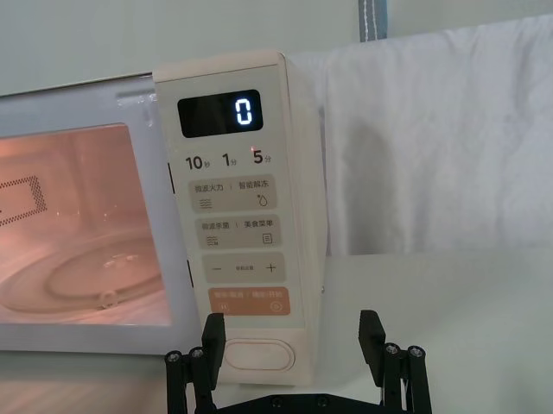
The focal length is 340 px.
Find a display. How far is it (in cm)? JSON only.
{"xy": [231, 112], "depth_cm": 20.5}
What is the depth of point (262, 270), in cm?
23.3
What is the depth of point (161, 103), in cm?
21.1
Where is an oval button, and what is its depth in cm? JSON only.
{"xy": [244, 354], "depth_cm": 25.6}
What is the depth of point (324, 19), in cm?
64.7
